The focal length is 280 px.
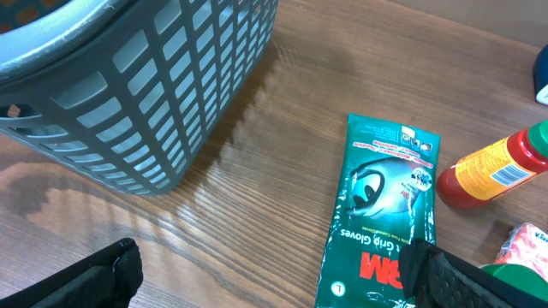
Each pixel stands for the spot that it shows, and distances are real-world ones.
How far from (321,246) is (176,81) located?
0.255 meters

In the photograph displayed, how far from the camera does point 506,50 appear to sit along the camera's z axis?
0.536 meters

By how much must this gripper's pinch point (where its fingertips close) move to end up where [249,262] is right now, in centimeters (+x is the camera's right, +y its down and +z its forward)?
(-2.9, 9.7, 24.1)

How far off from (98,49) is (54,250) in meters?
0.310

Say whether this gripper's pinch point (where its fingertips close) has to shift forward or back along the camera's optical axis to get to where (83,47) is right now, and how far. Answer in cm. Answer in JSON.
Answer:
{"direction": "forward", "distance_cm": 3.1}

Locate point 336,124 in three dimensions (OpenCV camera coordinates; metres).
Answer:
(0.096, -0.047, 0.433)

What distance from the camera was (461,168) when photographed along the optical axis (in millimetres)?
349

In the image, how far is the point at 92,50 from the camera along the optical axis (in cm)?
13.1

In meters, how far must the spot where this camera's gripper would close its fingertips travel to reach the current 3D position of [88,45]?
0.125

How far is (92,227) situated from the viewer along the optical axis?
34.3 centimetres

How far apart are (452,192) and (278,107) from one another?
27.1 centimetres

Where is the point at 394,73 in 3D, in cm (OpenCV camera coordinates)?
(21.3, -14.5, 49.1)

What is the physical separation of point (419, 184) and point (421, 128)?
11.2cm

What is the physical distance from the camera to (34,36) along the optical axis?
101 millimetres

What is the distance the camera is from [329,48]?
1.668 ft

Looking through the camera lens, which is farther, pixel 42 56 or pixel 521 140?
pixel 521 140

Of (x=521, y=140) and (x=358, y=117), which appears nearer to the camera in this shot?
(x=521, y=140)

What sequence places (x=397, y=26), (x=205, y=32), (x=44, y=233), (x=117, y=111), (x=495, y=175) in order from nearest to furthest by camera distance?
1. (x=117, y=111)
2. (x=205, y=32)
3. (x=495, y=175)
4. (x=44, y=233)
5. (x=397, y=26)

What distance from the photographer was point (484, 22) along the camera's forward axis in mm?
555

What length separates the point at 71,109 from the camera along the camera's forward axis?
0.492 ft

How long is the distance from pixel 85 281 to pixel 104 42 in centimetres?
11.7

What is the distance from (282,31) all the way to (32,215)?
0.476m

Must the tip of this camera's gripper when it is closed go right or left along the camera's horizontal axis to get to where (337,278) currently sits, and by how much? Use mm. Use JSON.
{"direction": "right", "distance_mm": 74}

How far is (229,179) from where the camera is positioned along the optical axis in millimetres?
382

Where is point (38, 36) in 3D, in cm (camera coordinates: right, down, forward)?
(-8.7, -4.4, 10.1)

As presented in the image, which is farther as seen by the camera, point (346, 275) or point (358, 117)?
point (358, 117)

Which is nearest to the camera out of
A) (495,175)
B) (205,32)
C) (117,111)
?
(117,111)
